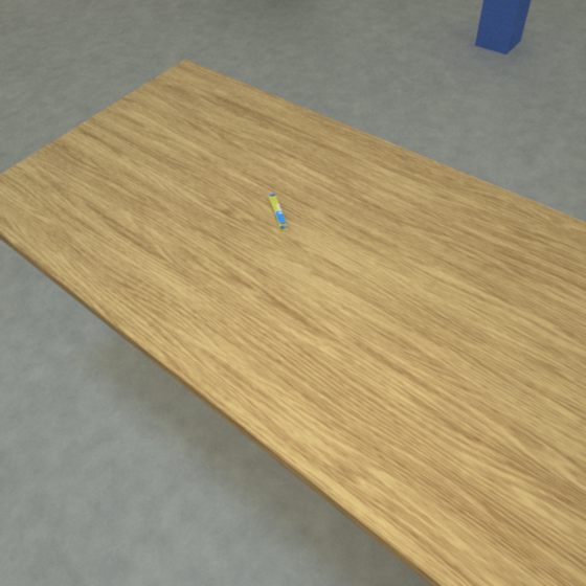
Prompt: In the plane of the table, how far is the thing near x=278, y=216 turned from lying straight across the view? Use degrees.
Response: 74

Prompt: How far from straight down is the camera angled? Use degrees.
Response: 38

